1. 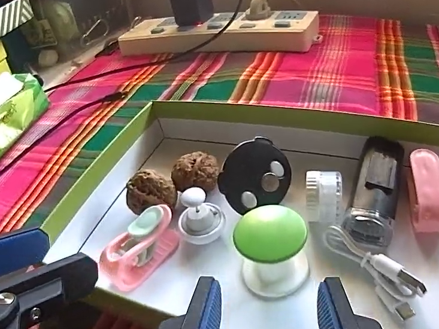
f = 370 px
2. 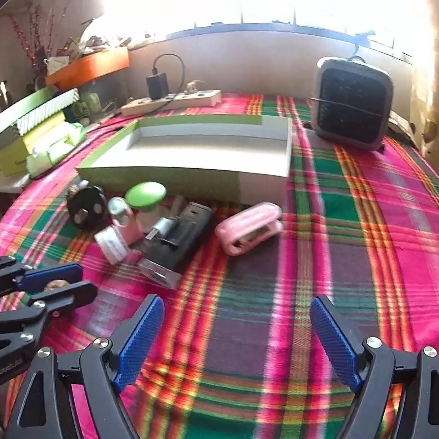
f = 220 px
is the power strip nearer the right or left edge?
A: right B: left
B
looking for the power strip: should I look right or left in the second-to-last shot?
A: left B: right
B
